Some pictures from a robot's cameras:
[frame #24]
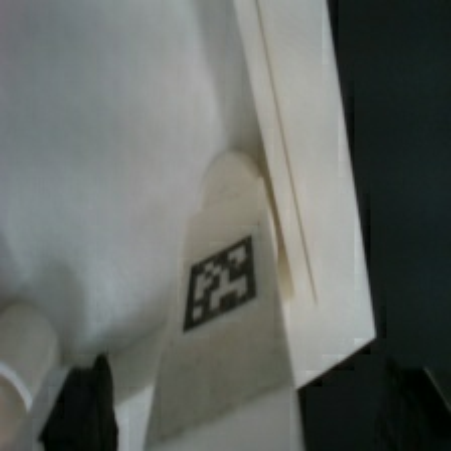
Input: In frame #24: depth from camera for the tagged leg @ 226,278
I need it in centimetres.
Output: About 9.1 centimetres
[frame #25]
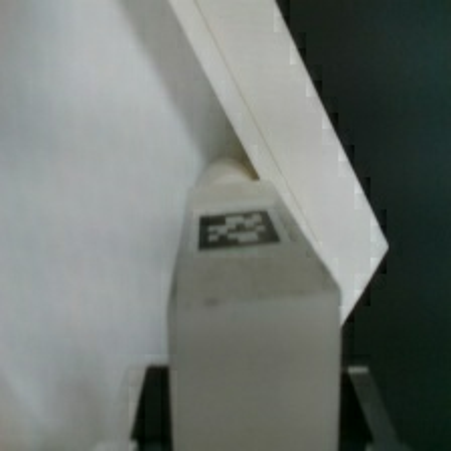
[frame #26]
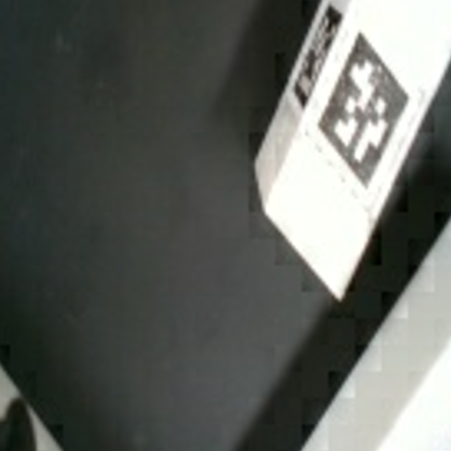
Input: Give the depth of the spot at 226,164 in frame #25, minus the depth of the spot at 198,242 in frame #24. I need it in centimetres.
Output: 2.9 centimetres
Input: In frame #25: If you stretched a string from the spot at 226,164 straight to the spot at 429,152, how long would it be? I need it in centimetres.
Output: About 9.9 centimetres
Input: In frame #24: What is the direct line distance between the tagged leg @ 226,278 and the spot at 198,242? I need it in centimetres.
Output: About 2.1 centimetres
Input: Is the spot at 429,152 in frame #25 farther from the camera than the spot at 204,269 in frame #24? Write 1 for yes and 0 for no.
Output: 1
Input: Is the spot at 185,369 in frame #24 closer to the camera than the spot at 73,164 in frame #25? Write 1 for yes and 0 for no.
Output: 1
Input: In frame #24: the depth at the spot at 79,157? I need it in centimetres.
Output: About 14.5 centimetres
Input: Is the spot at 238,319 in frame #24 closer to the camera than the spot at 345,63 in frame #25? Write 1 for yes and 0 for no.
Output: 1
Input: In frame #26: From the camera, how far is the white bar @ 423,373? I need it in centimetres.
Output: About 17.2 centimetres
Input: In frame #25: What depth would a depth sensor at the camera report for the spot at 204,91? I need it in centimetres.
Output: About 13.9 centimetres
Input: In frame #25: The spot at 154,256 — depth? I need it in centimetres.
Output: About 14.8 centimetres
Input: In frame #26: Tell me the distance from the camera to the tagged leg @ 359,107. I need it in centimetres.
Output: About 15.3 centimetres
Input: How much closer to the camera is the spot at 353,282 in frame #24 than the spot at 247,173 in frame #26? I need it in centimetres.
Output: 5.3 centimetres
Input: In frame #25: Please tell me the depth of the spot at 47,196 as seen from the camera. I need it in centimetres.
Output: About 14.0 centimetres
